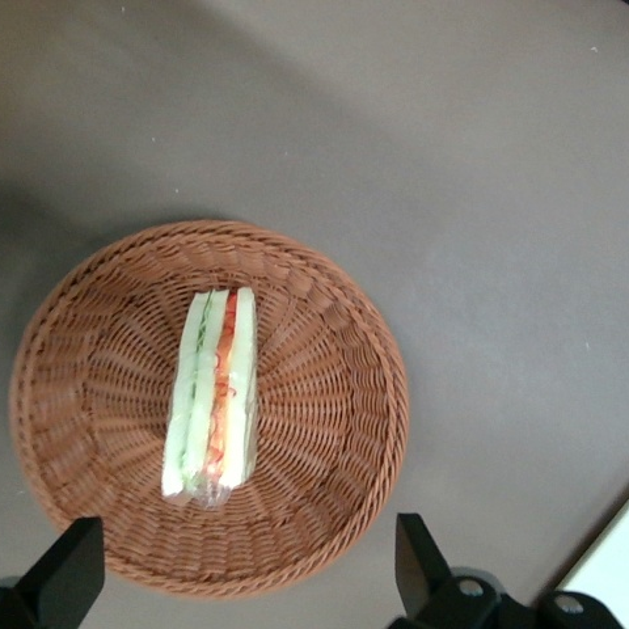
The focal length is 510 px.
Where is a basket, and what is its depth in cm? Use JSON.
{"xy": [333, 457], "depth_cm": 43.0}
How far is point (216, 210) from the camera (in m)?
0.41
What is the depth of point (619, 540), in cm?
47.4
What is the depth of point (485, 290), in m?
0.43
